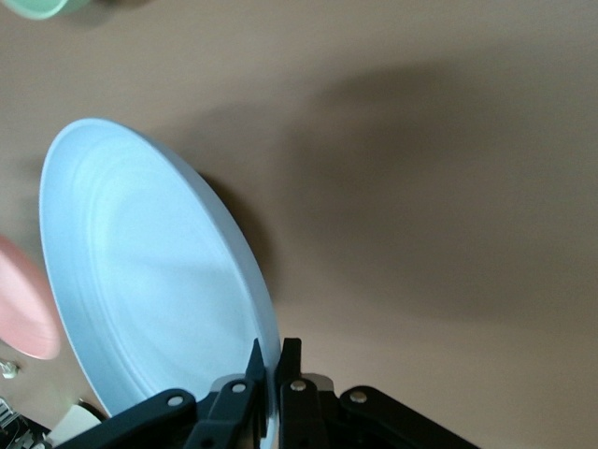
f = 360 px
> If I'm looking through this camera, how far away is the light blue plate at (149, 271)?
23.9 centimetres.
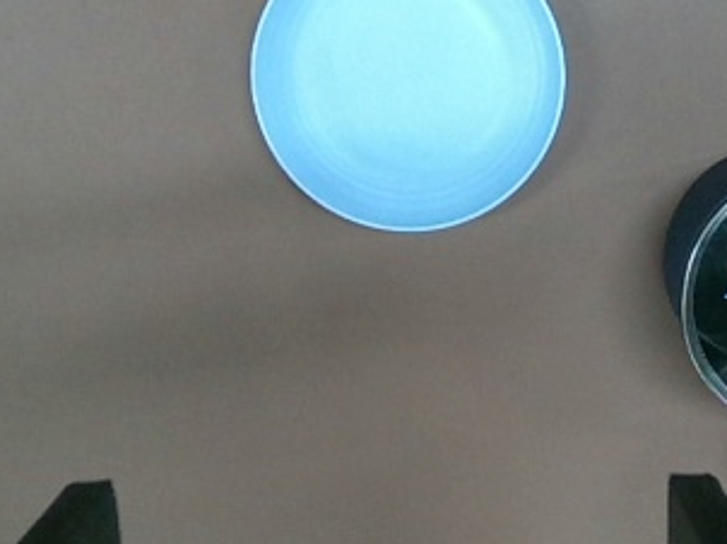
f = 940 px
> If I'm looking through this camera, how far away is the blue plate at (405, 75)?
60.1 centimetres.
